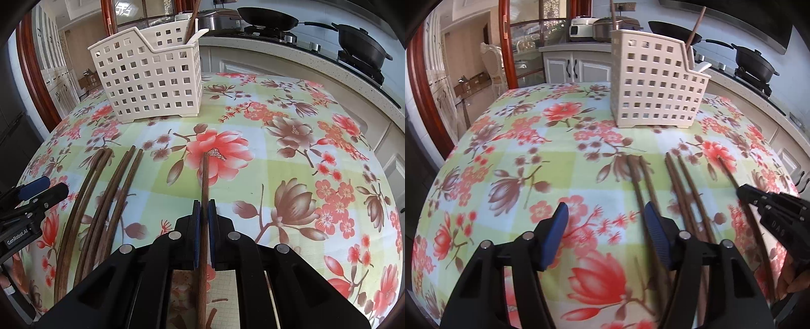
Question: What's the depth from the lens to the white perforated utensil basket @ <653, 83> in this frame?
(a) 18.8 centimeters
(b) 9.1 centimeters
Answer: (a) 18.8 centimeters

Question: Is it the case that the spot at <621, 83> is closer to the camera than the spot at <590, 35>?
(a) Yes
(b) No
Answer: (a) Yes

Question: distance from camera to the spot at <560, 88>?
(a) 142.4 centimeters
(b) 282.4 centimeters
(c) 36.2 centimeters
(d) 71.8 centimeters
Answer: (c) 36.2 centimeters

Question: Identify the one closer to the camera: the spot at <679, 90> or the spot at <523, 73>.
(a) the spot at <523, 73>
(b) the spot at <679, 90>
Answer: (b) the spot at <679, 90>

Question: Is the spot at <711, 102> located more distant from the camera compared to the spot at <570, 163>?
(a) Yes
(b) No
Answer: (a) Yes

